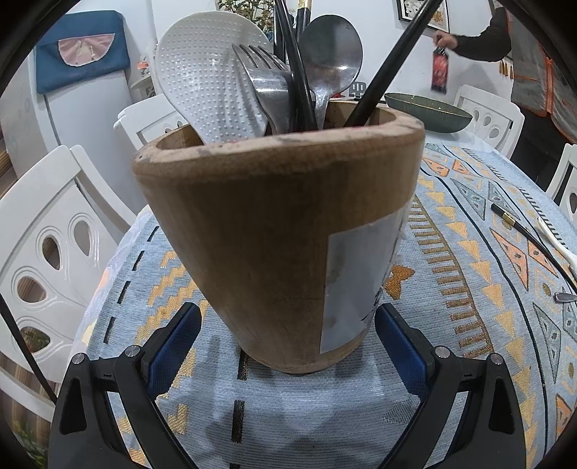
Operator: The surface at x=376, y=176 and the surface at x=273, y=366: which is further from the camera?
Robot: The surface at x=273, y=366 is more distant.
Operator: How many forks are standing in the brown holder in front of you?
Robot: There is one fork in the holder.
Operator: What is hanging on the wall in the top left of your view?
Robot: It is a blue fabric bag or pouch with a pinkish patch on it.
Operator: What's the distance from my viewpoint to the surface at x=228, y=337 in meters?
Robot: Close to 0.132m.
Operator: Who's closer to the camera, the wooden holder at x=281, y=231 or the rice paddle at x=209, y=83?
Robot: The wooden holder is closest.
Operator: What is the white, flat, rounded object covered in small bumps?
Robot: It is a rice paddle.
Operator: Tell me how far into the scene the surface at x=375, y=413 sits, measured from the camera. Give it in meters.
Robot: Roughly 0.086m.
